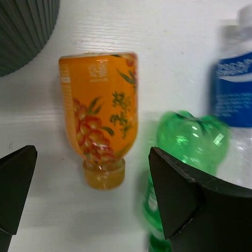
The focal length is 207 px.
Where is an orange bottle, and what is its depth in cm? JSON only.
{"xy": [98, 116], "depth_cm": 14.8}
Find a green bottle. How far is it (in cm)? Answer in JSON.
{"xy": [192, 139], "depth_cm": 16.8}
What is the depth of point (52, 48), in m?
0.198
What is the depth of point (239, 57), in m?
0.198
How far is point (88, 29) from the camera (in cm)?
20.1
